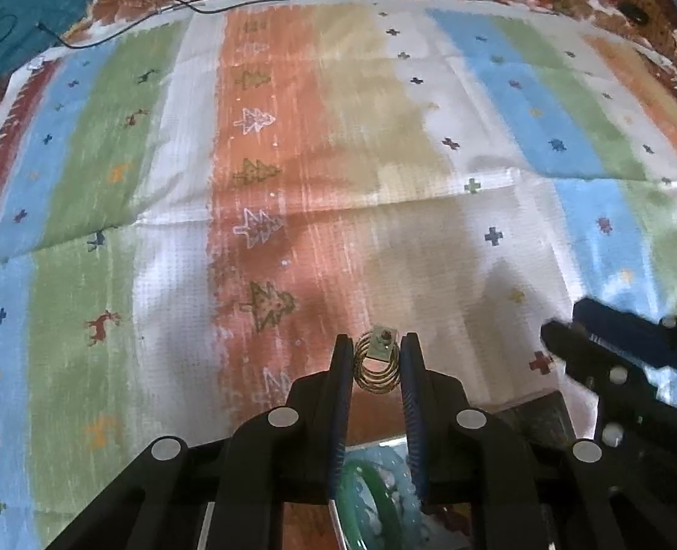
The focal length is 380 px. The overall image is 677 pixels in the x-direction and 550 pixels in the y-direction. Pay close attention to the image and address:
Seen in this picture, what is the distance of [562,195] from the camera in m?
0.326

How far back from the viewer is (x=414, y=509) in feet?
0.690

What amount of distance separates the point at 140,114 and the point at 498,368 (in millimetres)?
438

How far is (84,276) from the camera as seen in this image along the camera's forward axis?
0.273 m

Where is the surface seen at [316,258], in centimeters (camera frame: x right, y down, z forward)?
(-1.7, -1.2, 29.5)

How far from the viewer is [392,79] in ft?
1.309

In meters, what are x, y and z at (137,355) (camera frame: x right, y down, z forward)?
(-0.149, 0.060, 0.248)

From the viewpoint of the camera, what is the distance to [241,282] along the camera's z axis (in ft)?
0.924

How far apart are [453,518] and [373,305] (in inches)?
6.48

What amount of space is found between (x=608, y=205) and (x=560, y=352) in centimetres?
29.7

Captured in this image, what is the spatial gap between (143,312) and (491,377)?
265 millimetres

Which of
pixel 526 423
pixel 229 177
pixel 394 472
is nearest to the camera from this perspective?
pixel 526 423

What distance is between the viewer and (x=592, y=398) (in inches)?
9.18

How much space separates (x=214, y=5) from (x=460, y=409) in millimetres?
653

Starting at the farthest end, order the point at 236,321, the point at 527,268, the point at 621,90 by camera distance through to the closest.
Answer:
the point at 621,90 → the point at 527,268 → the point at 236,321

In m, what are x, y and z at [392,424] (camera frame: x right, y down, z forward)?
(0.035, 0.102, 0.244)

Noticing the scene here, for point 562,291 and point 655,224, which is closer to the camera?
point 562,291

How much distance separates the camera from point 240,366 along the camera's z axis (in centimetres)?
25.1

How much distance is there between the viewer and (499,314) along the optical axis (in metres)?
0.277

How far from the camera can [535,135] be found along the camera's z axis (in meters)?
0.372

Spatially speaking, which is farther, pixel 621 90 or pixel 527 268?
pixel 621 90

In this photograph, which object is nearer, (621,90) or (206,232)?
(206,232)

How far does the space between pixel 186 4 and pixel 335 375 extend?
0.656 m
